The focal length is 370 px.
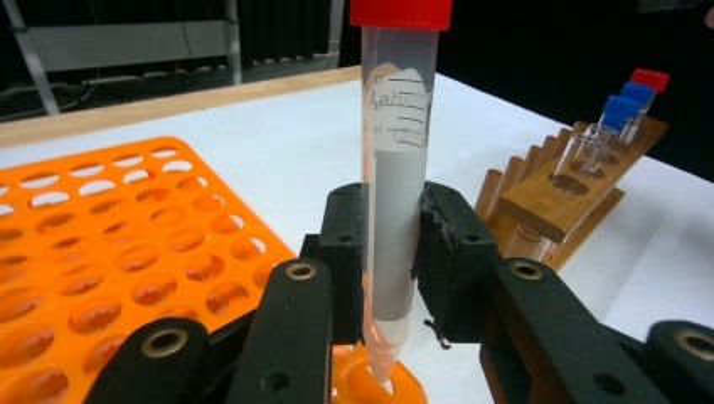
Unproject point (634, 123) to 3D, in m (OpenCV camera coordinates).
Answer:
(0.197, -0.055, 0.256)

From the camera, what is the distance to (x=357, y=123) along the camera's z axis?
16.89 inches

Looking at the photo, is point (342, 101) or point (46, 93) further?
point (46, 93)

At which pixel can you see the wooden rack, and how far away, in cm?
[556, 194], 19.1 cm

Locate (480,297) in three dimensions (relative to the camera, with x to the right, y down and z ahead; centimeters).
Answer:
(2.4, 1.8, 7.0)

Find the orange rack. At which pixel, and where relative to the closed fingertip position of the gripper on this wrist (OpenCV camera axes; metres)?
(108, 244), offset (-0.129, 0.014, 0.060)

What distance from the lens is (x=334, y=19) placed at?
8.299 ft

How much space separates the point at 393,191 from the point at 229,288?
115 millimetres

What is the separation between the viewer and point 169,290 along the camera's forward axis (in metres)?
0.161

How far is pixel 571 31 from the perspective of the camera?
2.850 ft

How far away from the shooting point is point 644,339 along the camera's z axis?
0.755 ft

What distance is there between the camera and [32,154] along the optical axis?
29.8 cm

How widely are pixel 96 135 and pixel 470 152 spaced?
377mm

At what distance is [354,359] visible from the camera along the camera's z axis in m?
0.142

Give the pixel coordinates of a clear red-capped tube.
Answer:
(396, 169)

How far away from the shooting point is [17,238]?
169mm

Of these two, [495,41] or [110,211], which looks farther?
[495,41]

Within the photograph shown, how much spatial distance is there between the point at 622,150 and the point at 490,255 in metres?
0.251
